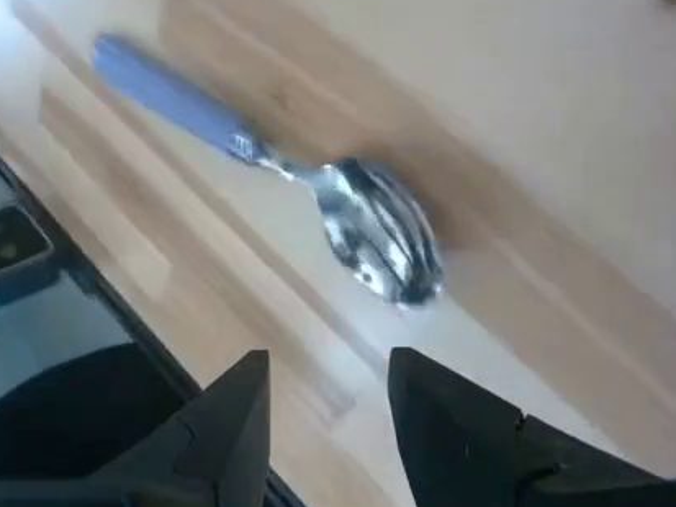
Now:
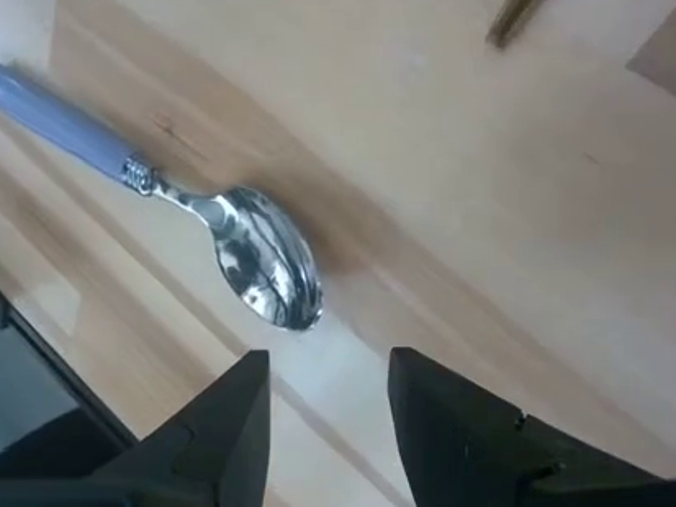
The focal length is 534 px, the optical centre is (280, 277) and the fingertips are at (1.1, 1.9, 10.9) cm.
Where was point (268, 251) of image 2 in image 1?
[383, 228]
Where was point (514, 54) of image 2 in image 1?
out of view
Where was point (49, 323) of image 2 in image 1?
[136, 291]
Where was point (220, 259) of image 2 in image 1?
[329, 234]
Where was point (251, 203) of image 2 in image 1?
[365, 176]
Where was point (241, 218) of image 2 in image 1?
[354, 192]
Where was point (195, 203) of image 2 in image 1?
[303, 174]
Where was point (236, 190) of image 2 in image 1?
[351, 163]
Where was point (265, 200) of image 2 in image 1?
[381, 172]
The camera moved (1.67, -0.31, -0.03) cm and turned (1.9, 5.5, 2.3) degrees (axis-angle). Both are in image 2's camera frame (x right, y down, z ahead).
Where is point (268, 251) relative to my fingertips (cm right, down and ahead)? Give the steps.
Same point in image 1: (383, 228)
Lens distortion: small
Corrected for the turn = (383, 228) rotated by (-1.9, -5.5, -2.3) degrees = (329, 243)
Shift in x = 329 − 268 = 61 px
Pixels from centre = 329 − 280 = 49 px
Depth = (focal length × move right − pixels from centre × move ahead) / shift = (534 × 1.67 − 49 × (-0.03)) / 61 = (891.78 − (-1.47)) / 61 = 893.25 / 61 = 14.6 cm
Right of the camera = (x − centre x) × depth / focal length = (268 − 280) × 14.6 / 534 = -0.3 cm
Down from the camera = (y − centre y) × depth / focal length = (251 − 277) × 14.6 / 534 = -0.7 cm
Offset = (right, down, depth) − fingertips = (-0.3, -0.7, 14.6) − (1.1, 1.9, 10.9) = (-1.4, -2.6, 3.7) cm
Is that point where the fingertips would close? no
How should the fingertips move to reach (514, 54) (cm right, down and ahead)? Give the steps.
Same point in image 1: out of view, so can't triangulate
Depth by eye ≈ 10.2 cm
Right of the camera = (x − centre x) × depth / focal length = (514 − 280) × 10.2 / 534 = 4.5 cm
Down from the camera = (y − centre y) × depth / focal length = (54 − 277) × 10.2 / 534 = -4.3 cm
Offset = (right, down, depth) − fingertips = (4.5, -4.3, 10.2) − (1.1, 1.9, 10.9) = (3.4, -6.2, -0.7) cm
Is that point where the fingertips would close? no
